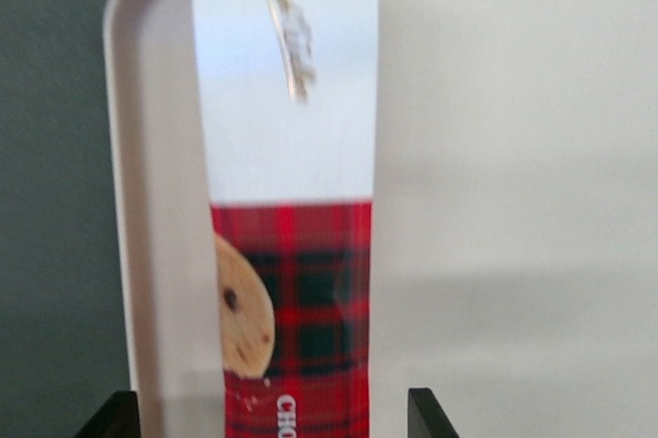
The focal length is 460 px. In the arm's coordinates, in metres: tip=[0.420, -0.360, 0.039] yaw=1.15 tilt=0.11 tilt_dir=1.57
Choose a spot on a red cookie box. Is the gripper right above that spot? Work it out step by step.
Red cookie box: at (292, 249)
Where the gripper would land: (269, 391)
Error right in the image ≈ 0.006 m
Error up in the image ≈ 0.056 m
Image right, in the arm's axes = (cos(yaw), sin(yaw)) = (cos(1.15), sin(1.15)) = (0.408, 0.913)
Image up, in the arm's axes = (-sin(yaw), cos(yaw)) = (-0.913, 0.408)
Move = error right × image right + error up × image up = 0.006 × (0.408, 0.913) + 0.056 × (-0.913, 0.408) = (-0.049, 0.028) m
New position = tip + move = (0.420, -0.360) + (-0.049, 0.028) = (0.371, -0.332) m
Length of the move = √((-0.049)² + 0.028²) = 0.056 m
Lined up (within 0.02 m)? 0.056 ≥ 0.02, so no
